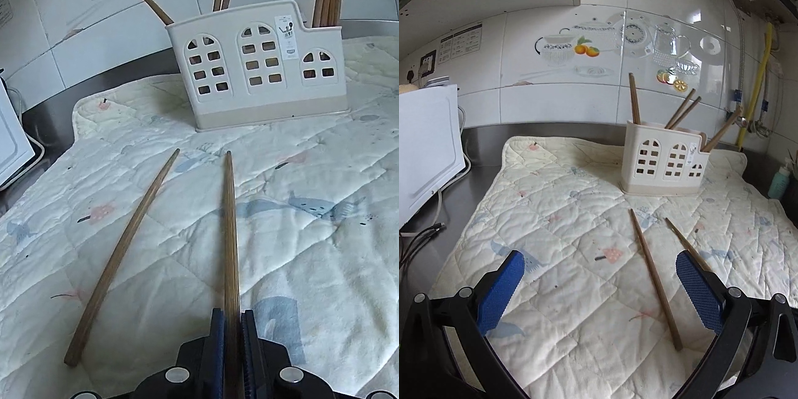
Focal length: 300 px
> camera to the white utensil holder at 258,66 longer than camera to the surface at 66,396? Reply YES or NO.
YES
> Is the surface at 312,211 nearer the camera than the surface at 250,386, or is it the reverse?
The surface at 250,386
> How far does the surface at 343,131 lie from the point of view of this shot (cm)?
26.6 cm
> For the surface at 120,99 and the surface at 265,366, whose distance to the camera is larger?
The surface at 120,99
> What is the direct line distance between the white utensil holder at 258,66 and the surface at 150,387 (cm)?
31.9 cm
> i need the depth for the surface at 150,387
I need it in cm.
6.8 cm
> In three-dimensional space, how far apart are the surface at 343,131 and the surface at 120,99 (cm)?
41.2 cm
